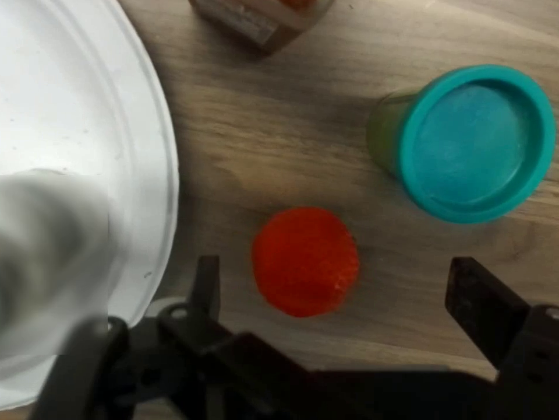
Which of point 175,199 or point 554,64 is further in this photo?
point 554,64

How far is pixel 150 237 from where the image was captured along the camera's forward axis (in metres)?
0.170

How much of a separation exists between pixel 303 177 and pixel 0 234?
0.119 meters

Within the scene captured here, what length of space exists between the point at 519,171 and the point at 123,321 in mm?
133

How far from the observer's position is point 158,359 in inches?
4.32

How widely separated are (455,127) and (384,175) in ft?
0.181

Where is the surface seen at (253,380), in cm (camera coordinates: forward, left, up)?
(8.3, 0.5, -3.3)

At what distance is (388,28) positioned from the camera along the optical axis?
17.9 cm

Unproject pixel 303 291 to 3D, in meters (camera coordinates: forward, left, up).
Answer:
(0.162, -0.009, -0.031)

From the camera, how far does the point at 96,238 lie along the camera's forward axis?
173 mm

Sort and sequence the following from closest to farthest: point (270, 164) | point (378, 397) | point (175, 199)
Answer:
point (378, 397) → point (175, 199) → point (270, 164)

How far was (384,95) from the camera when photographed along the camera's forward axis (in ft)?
0.613

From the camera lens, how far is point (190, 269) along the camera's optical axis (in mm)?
198

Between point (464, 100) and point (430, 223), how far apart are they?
0.253ft

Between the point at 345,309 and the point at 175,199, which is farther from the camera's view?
the point at 345,309

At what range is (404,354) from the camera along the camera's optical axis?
0.224 m

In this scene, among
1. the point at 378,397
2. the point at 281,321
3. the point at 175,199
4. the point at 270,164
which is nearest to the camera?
the point at 378,397

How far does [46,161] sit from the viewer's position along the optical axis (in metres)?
0.176

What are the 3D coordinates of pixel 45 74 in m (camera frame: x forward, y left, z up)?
(0.166, 0.094, 0.054)

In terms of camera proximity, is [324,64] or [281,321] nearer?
[324,64]

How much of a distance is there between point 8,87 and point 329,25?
0.132 metres

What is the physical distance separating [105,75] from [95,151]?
0.035 meters

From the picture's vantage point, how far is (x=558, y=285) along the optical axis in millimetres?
222
